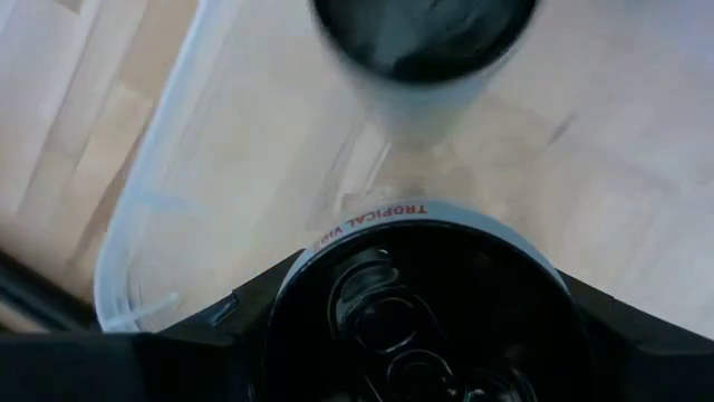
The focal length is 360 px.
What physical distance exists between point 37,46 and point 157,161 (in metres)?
0.125

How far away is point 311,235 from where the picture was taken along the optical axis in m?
0.257

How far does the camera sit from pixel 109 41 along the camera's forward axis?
261mm

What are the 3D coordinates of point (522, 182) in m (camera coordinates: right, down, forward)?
(0.108, -0.015, 0.239)

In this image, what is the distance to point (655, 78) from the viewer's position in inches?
8.89

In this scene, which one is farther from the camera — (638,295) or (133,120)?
(133,120)

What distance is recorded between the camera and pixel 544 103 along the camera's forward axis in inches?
9.21

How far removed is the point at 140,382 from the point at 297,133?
0.741 ft

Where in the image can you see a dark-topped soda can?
(430, 318)

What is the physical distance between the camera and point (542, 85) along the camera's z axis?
233 mm

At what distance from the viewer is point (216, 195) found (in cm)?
26.3

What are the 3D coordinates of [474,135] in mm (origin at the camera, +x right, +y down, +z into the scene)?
(76, -46, 240)

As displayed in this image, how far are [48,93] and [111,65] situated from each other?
0.181 ft

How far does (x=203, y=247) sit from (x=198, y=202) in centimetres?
3.3

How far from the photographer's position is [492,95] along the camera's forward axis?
237mm

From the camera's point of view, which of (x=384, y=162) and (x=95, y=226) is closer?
(x=384, y=162)

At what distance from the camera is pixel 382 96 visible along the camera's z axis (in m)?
0.244
